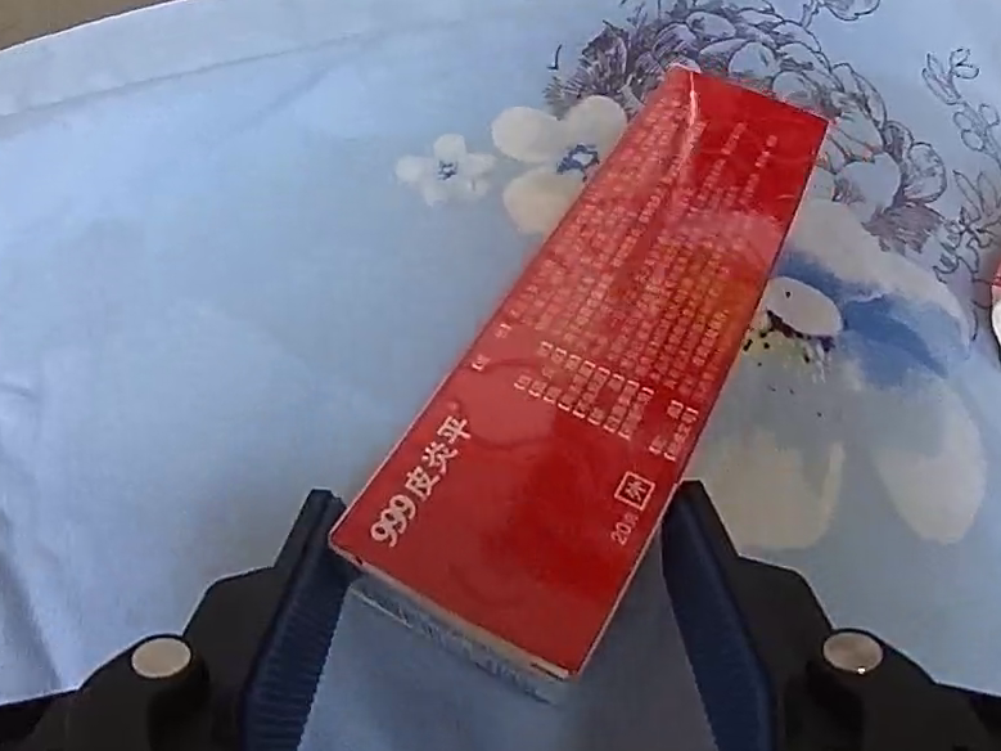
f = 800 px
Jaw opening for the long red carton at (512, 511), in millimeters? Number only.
38
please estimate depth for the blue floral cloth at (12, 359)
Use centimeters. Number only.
14.0
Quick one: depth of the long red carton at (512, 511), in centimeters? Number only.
11.2
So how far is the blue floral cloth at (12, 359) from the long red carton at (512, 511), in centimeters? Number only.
10.8
